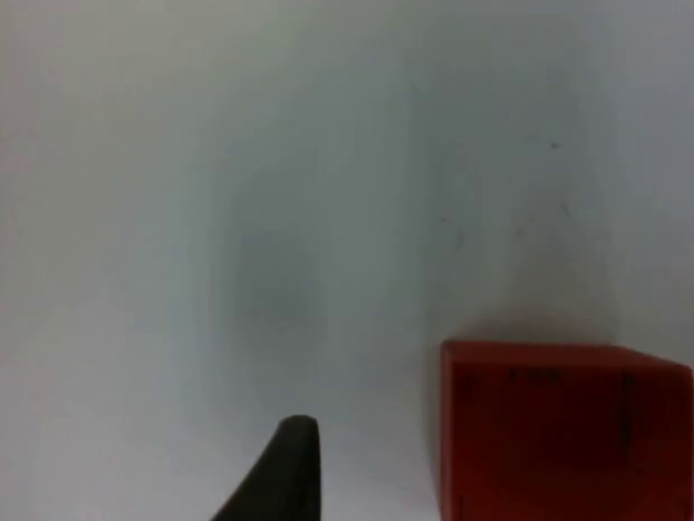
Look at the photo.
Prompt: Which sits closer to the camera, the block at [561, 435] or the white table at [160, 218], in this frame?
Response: The block.

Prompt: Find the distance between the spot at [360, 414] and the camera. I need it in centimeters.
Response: Roughly 19.4cm.

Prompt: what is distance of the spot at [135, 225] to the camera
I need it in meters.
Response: About 0.208m from the camera.

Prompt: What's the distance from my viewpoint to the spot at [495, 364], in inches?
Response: Around 5.8in.

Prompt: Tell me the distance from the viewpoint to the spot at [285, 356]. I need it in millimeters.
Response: I'd say 199mm.

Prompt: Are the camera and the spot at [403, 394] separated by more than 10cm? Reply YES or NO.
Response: YES

